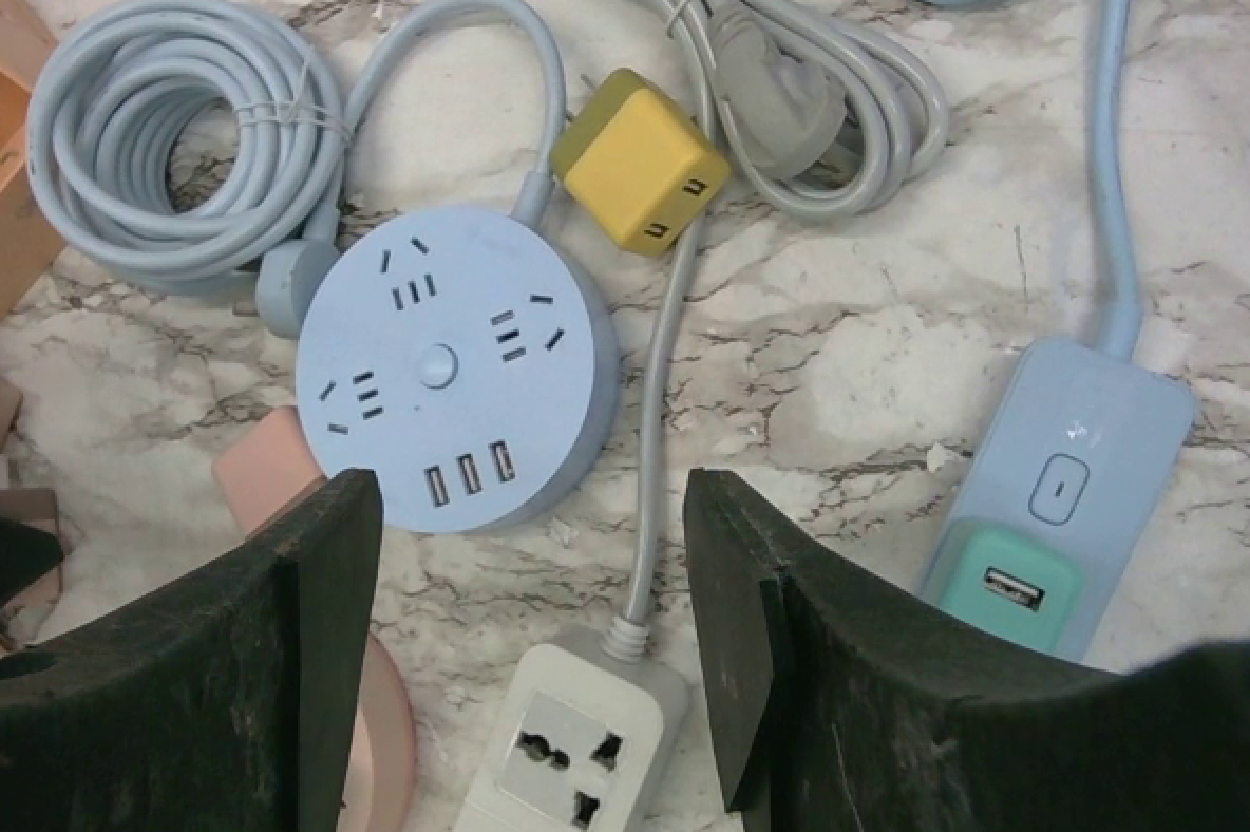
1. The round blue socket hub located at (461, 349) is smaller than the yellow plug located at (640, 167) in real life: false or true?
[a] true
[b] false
[b] false
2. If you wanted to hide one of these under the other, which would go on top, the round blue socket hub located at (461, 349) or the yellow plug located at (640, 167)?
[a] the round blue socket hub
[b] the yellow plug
[a] the round blue socket hub
